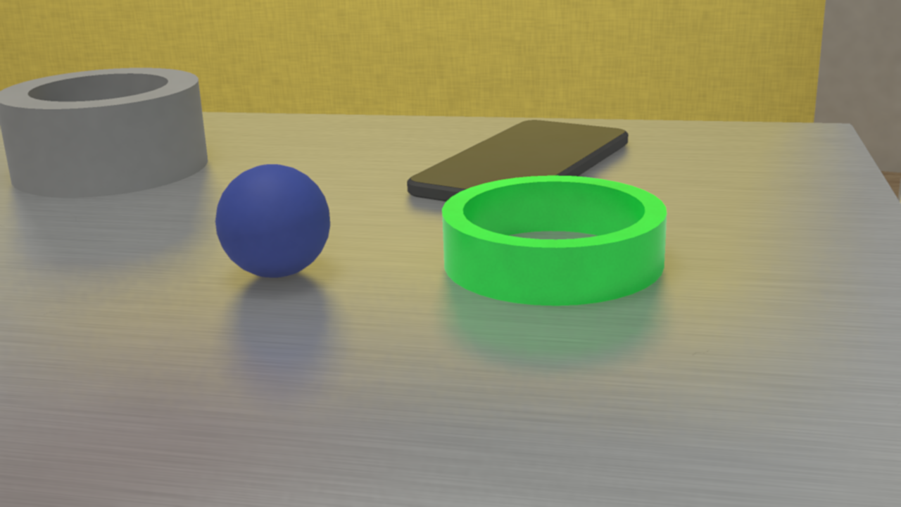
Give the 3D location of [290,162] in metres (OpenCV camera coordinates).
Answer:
(-0.093, -0.053, 0.599)

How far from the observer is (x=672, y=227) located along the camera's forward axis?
47.4 centimetres

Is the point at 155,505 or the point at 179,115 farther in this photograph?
the point at 179,115

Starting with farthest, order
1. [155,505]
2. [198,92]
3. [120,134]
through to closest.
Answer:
[198,92] > [120,134] > [155,505]

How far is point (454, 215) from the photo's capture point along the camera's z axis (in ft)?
1.40

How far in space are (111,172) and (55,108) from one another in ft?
0.14

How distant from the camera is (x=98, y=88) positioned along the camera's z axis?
0.62m

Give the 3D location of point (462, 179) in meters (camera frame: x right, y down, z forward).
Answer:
(0.006, -0.038, 0.527)

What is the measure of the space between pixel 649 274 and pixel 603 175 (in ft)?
0.50

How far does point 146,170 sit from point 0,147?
0.520 ft

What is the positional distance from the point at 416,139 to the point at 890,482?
1.339 ft

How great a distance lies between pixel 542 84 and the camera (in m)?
0.92

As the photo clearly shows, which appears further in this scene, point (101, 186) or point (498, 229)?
point (101, 186)

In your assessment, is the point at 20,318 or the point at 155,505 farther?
the point at 20,318

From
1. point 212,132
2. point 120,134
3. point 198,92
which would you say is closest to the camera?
point 120,134

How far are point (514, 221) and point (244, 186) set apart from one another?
0.13 metres

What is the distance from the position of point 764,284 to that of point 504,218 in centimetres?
11.9

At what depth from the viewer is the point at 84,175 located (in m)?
0.54

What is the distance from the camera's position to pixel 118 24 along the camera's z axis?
3.234 ft

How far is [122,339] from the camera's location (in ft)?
1.25

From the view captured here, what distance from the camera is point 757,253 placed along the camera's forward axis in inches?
17.38

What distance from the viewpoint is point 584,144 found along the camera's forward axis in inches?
23.01

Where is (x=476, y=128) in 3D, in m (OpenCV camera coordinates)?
(0.017, -0.080, 0.659)
